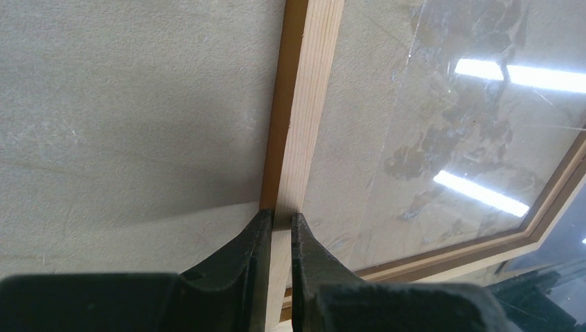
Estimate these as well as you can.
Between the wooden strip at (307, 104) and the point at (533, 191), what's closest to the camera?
the wooden strip at (307, 104)
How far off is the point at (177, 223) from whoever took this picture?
14.5 cm
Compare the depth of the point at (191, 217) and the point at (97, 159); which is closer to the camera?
the point at (97, 159)
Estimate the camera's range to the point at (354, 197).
19.0 cm
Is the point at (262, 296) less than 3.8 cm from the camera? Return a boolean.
false
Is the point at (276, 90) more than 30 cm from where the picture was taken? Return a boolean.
false
